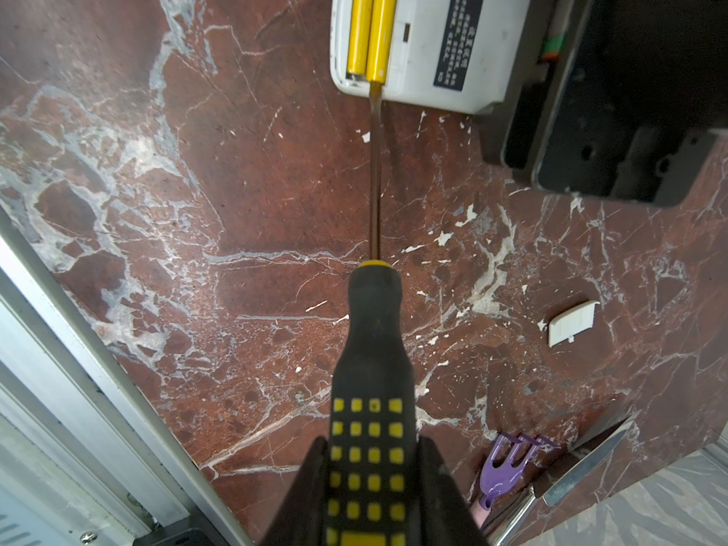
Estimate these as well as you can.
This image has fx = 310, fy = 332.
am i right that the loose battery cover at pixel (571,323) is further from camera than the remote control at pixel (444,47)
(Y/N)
Y.
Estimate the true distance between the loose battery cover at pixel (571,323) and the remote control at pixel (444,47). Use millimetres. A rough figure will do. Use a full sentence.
The distance separating the loose battery cover at pixel (571,323) and the remote control at pixel (444,47) is roughly 253 mm.
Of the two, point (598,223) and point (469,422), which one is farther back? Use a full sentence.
Of point (598,223) and point (469,422), the one farther from the camera is point (469,422).
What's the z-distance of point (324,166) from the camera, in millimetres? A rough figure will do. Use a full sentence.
Along the camera's viewing axis, point (324,166) is 176 mm out.
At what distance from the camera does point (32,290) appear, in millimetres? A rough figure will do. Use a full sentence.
From the viewpoint of this photo, point (32,290) is 160 mm away.
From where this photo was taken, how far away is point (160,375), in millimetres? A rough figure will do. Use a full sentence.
The range from the camera to point (160,375) is 198 mm.
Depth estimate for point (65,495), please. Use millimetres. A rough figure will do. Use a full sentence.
Point (65,495) lies at roughly 207 mm from the camera.
